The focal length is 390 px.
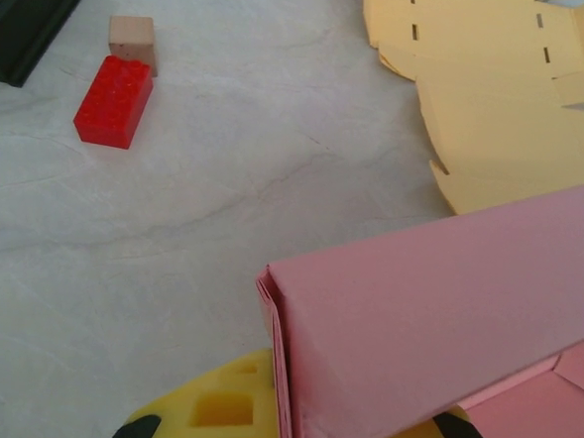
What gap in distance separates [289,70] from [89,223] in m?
0.200

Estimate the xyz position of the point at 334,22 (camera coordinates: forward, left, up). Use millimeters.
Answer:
(375, -41, 189)

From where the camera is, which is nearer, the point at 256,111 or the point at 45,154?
the point at 45,154

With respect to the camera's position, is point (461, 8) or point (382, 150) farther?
point (461, 8)

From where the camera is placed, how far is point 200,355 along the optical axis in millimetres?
206

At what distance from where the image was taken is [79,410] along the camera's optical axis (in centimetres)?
18.4

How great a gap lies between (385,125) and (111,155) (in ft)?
0.681

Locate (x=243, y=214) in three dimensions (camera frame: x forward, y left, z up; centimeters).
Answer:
(25.3, 3.1, 0.3)

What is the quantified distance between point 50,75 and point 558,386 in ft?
1.175

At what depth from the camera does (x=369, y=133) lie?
0.310 metres

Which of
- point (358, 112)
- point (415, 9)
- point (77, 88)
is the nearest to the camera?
point (77, 88)

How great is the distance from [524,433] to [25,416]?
21.6cm

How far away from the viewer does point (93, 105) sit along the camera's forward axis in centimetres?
25.0

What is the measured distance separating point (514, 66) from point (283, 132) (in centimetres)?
25.9

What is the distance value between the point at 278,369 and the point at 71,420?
16.6 centimetres

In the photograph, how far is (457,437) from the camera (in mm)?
55

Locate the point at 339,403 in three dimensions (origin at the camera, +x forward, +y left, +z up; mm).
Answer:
(57, -7, -27)

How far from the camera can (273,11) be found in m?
0.367

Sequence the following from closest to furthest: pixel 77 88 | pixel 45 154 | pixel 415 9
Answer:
pixel 45 154
pixel 77 88
pixel 415 9

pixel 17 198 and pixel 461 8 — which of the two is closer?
pixel 17 198

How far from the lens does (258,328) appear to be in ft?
0.718

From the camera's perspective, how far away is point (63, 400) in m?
0.185

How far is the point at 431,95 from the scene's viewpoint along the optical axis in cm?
34.5
